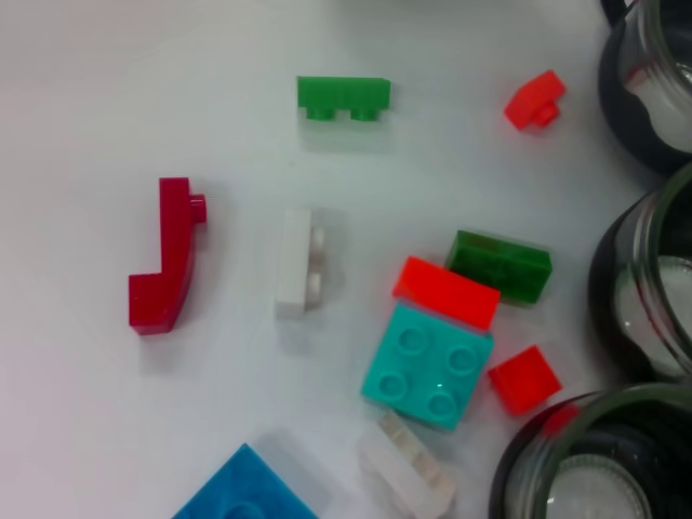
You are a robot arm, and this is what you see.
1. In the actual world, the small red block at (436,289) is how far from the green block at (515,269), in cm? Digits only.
2.8
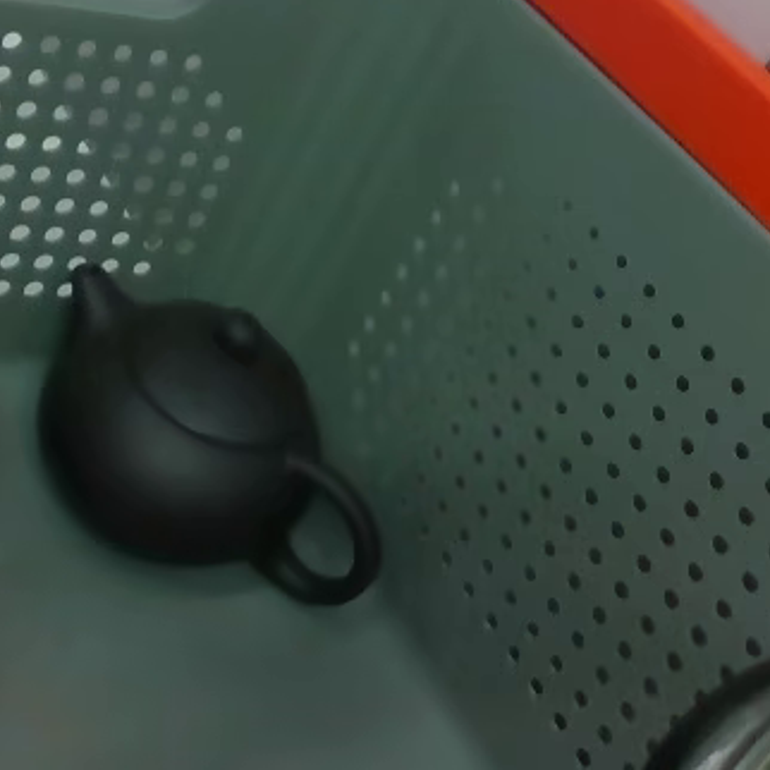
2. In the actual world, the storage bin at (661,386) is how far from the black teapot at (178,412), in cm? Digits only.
12.4
